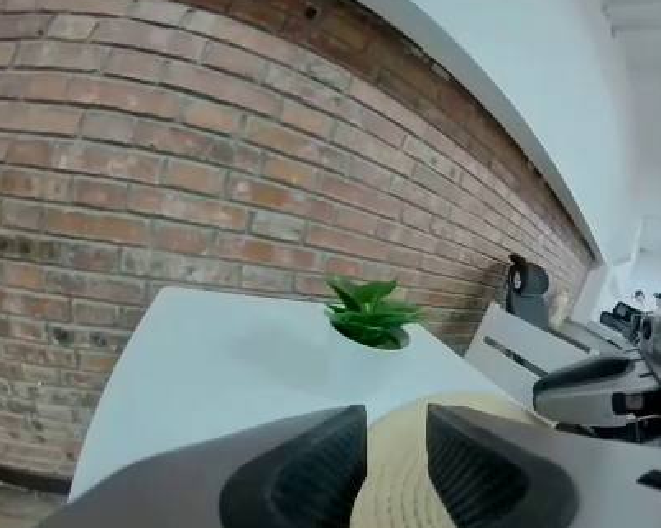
Prompt: What's the camera depth reading for the spot at pixel [311, 224]? Measure in metres.
Response: 0.581

Prompt: How much distance separates the camera from the spot at pixel [166, 321]? Measure in metres.
Response: 0.382

Prompt: Which is nearer in depth, the spot at pixel [574, 268] or the spot at pixel [216, 117]?
Response: spot at pixel [216, 117]

